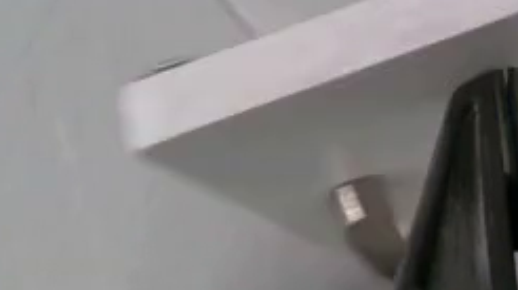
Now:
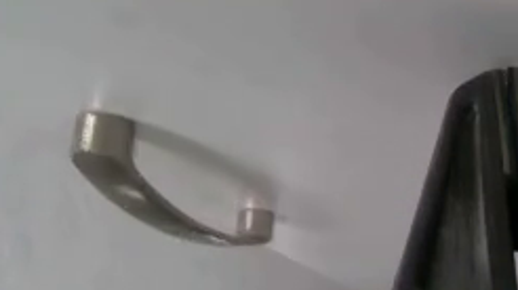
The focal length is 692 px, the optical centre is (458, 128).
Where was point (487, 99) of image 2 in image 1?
on the gripper
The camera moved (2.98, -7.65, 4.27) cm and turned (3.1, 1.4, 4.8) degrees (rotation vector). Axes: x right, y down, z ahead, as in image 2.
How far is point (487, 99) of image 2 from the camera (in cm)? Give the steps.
In image 1: it moves with the camera, so can't triangulate
Depth ≈ 12.0 cm
